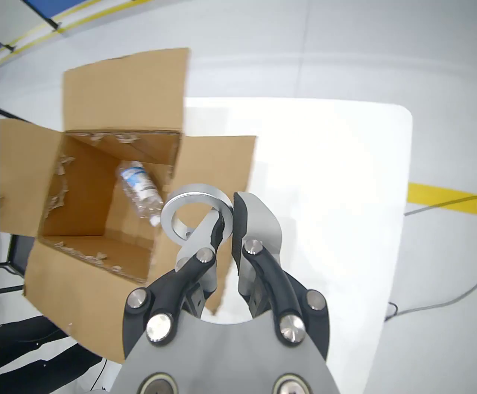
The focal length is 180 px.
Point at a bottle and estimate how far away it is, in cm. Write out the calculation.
Position in the image: (138, 188)
Edge pixels: (130, 200), (155, 186)
Span in pixels = √((155 − 130)² + (200 − 186)²) = 29 px
Physical span ≈ 7.0 cm
Distance = focal length × physical span / span in pixels = 180 × 7.0 / 29 = 43.4 cm
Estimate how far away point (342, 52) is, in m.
1.028
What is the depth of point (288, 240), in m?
0.365
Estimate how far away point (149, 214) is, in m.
0.416
